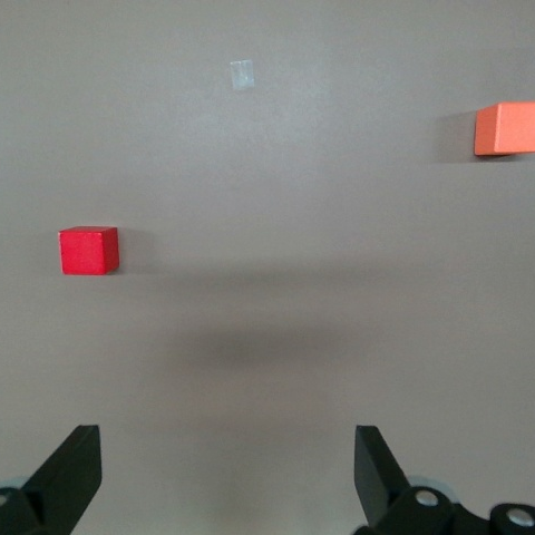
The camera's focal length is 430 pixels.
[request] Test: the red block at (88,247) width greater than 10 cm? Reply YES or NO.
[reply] NO
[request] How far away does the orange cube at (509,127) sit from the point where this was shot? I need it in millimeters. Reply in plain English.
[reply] Along the camera's viewing axis, the orange cube at (509,127) is 434 mm out.
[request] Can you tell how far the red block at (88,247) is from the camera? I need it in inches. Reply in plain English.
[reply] Relative to the camera, the red block at (88,247) sits at a depth of 18.3 in.
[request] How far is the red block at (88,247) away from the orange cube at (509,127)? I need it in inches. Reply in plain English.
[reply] The segment joining the red block at (88,247) and the orange cube at (509,127) has a length of 17.9 in.
